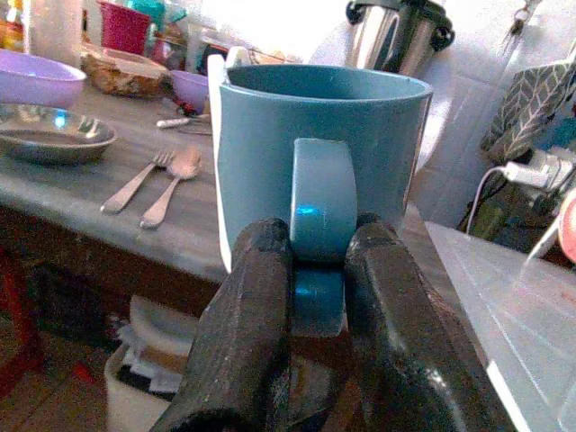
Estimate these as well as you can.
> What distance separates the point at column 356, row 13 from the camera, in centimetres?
The point at column 356, row 13 sits about 64.4 cm away.
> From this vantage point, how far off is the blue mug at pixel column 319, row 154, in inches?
Estimated at 3.7 in.
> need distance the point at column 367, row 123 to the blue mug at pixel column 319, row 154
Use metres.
Somewhere around 0.020 m.
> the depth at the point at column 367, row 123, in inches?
About 4.1 in.
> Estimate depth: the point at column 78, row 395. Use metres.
Around 0.846 m.
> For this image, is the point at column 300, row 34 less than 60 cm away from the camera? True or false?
false
